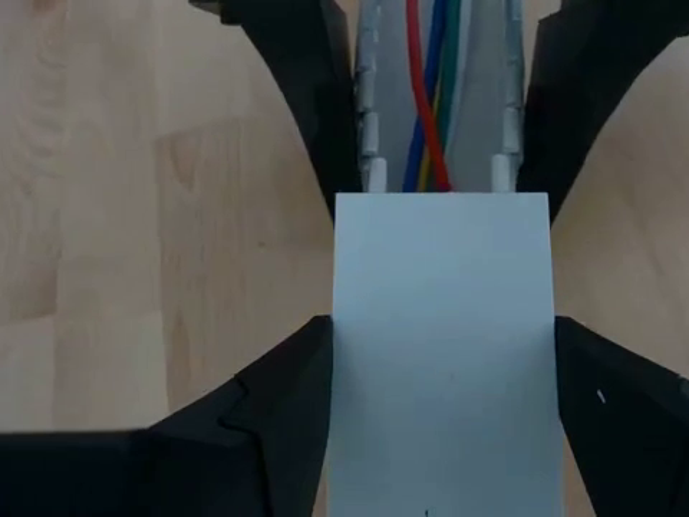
Query: the depth at the flat white cover strip at column 444, row 345? Report lengths in centimeters. Tell me briefly.
Result: Close to 9.7 cm.
Query: Find out if the point at column 507, row 72 is farther than 7 cm from the camera
Result: yes
Query: Any idea how far the point at column 540, row 341 is from the flat white cover strip at column 444, row 345? Report lengths in centimeters. Tell me briefly.
Result: It's about 2.1 cm.
Query: Can you tell me which is farther away, the point at column 540, row 341 or the point at column 180, row 94? Tell me briefly.
Result: The point at column 180, row 94, by depth.
Query: closer to camera: the point at column 363, row 210 or the point at column 531, row 28? Tell me briefly.
Result: Closer: the point at column 363, row 210
Query: Next, the distance between the point at column 363, row 210 and the point at column 507, row 72. Report lengths in centimeters. Tell me briefly.
Result: That's roughly 5.3 cm.
Query: What depth does the camera see the point at column 58, row 191 at? Report lengths in centimeters. Tell me briefly.
Result: Maybe 21.2 cm.
